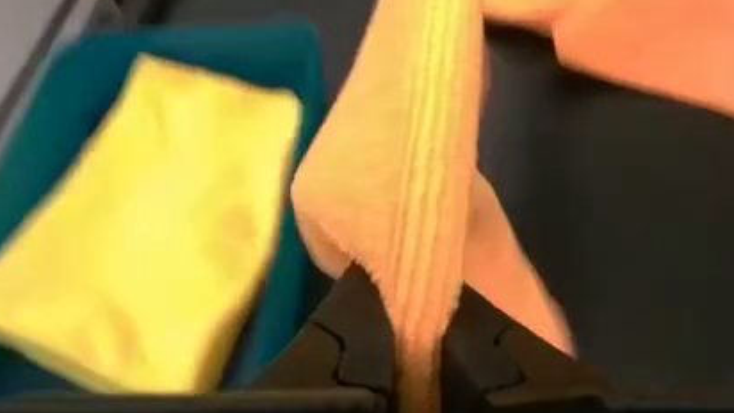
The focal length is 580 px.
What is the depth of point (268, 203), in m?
0.32
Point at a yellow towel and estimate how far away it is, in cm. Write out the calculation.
Position in the image: (116, 289)
Edges: (71, 378), (203, 71)
Span in pixels = sqrt((203 - 71)**2 + (378 - 71)**2) = 334 px
Real span ~ 19.6 cm
Depth = focal length * real span / span in pixels = 580 * 19.6 / 334 = 34.0 cm
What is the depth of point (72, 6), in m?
2.09
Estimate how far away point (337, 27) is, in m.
0.44
